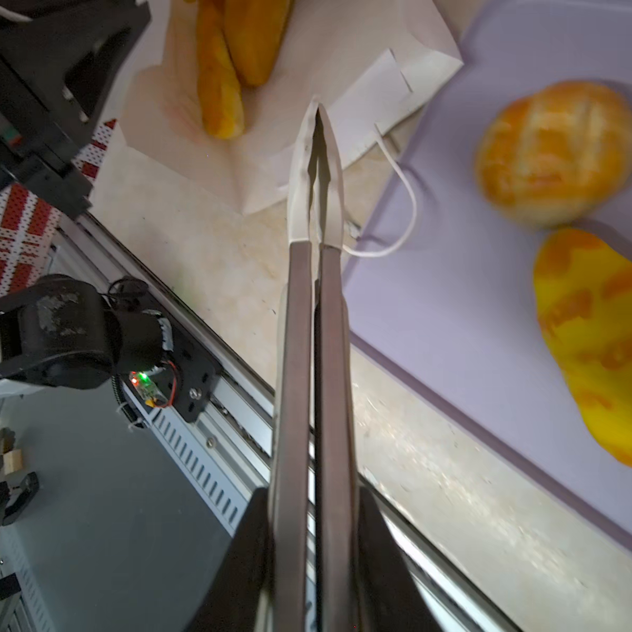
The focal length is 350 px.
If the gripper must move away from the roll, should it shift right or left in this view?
Left.
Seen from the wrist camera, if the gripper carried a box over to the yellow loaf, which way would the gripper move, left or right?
Right.
